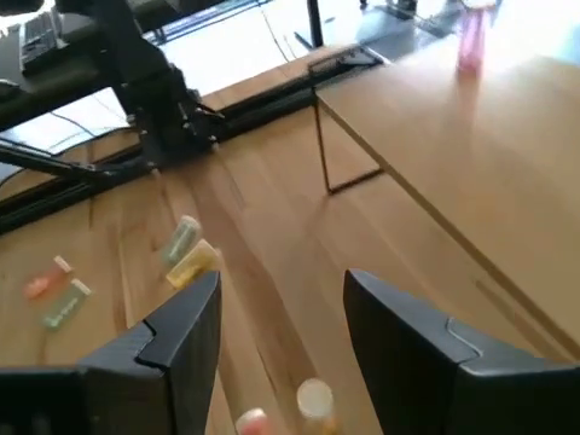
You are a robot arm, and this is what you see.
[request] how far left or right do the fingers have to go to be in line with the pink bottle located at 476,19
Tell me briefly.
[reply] Looks like 188 mm right.
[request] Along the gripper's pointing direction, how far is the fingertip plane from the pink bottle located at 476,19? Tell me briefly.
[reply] Around 289 mm to go.
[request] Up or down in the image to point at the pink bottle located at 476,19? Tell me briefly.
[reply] Up from the camera's view.
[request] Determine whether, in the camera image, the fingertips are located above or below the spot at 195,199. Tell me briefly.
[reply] The fingertips appear below the spot at 195,199 in the camera image.
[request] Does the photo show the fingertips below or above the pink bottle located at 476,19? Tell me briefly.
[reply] The fingertips appear below the pink bottle located at 476,19 in the photo.
